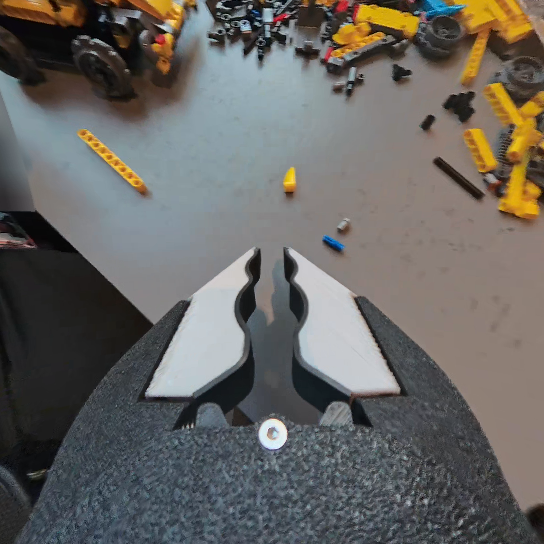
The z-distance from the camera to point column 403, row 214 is 0.188m.
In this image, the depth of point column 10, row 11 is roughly 0.190m.
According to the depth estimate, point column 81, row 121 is 0.208m from the camera.
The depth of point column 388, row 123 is 0.211m.
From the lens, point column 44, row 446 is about 0.226m away.
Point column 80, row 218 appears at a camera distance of 0.184m.
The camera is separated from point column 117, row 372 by 0.068m.
